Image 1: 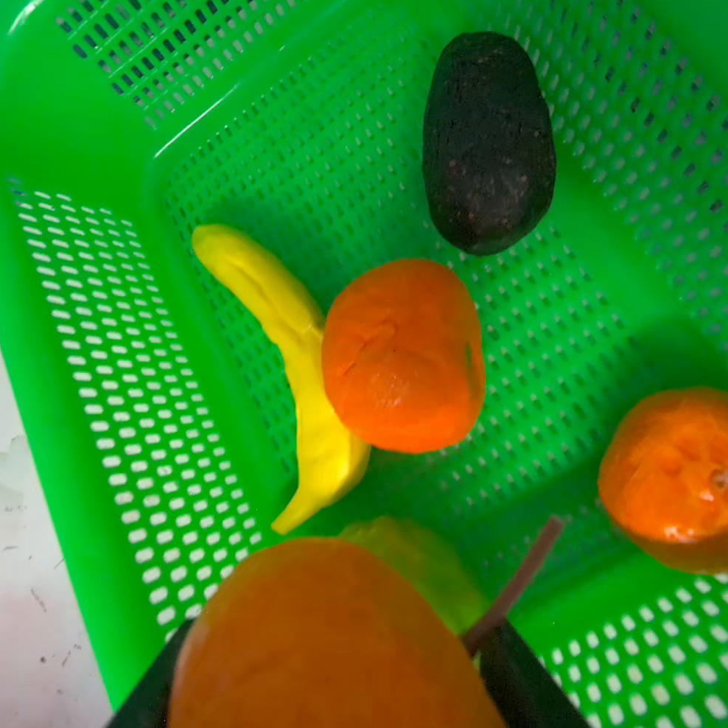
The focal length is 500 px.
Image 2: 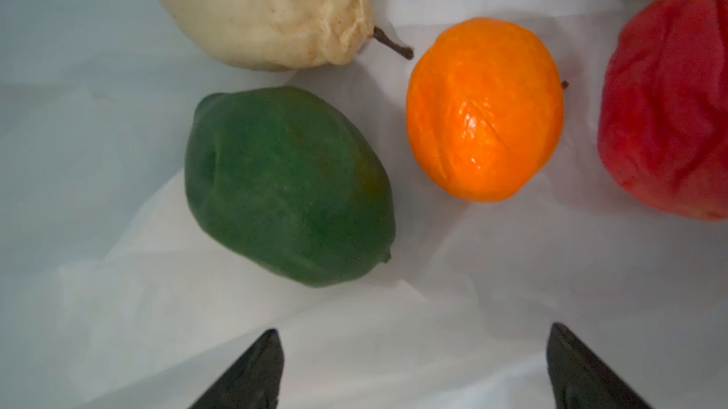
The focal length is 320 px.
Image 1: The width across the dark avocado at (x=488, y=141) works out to 2.0 in.
